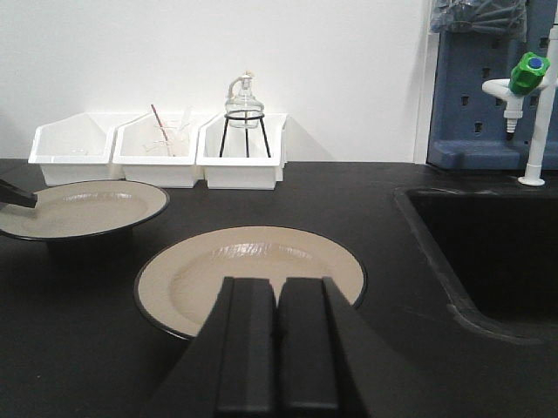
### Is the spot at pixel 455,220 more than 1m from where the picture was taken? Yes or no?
No

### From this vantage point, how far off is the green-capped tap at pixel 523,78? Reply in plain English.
The camera's distance to the green-capped tap at pixel 523,78 comes out to 0.597m.

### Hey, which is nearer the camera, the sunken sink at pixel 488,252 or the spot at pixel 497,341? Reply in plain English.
Between the sunken sink at pixel 488,252 and the spot at pixel 497,341, the one that comes first in depth is the spot at pixel 497,341.

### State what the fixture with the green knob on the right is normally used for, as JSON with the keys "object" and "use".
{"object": "lab tap", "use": "controlling the flow of water into the sink"}

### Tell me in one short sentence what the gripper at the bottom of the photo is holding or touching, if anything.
The gripper doesn't appear to be holding anything.

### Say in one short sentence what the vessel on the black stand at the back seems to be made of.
It seems to be made of clear glass.

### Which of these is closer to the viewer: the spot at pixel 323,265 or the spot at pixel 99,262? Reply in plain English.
Between the spot at pixel 323,265 and the spot at pixel 99,262, the one that comes first in depth is the spot at pixel 323,265.

